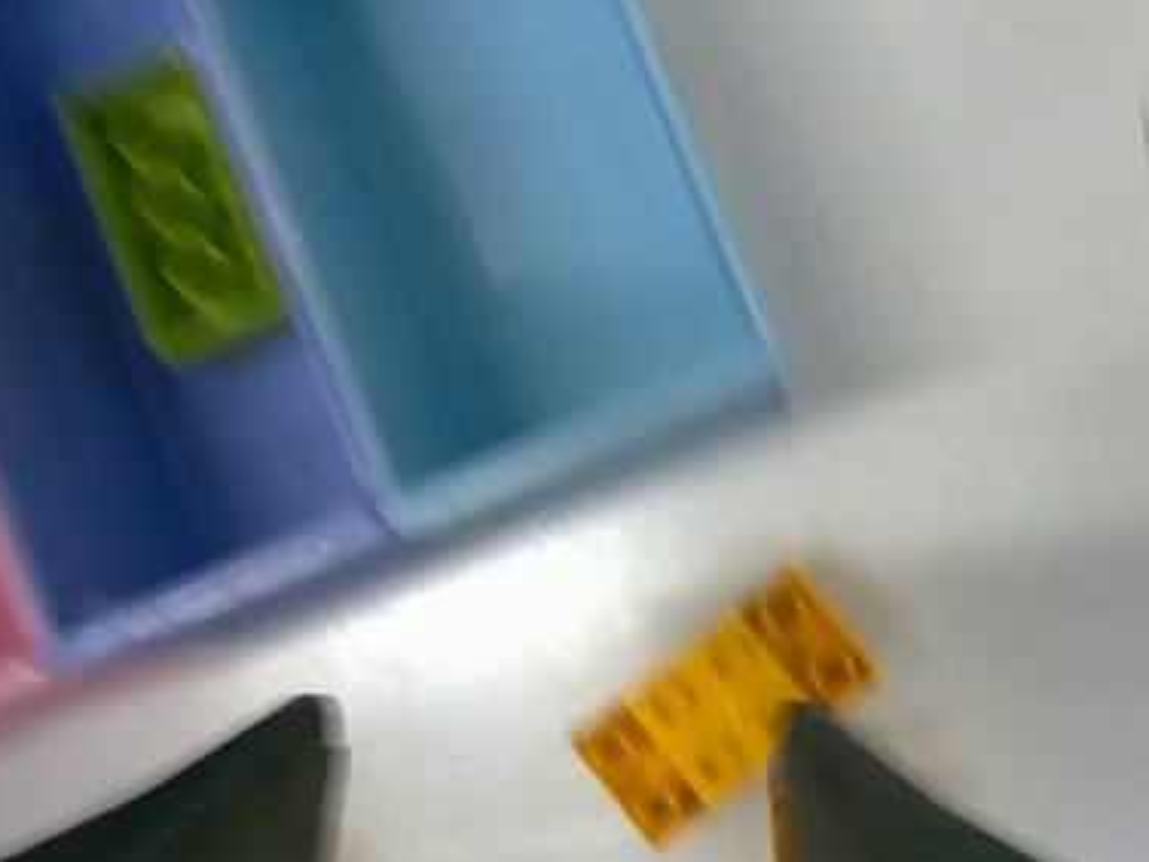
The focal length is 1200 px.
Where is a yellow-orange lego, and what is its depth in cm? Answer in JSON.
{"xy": [682, 738], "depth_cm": 25.2}
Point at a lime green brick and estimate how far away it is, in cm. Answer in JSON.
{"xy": [200, 285], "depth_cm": 27.4}
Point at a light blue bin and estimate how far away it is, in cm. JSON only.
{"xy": [514, 264], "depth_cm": 26.9}
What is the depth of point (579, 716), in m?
0.275
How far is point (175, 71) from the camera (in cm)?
27.6
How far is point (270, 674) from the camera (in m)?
0.288
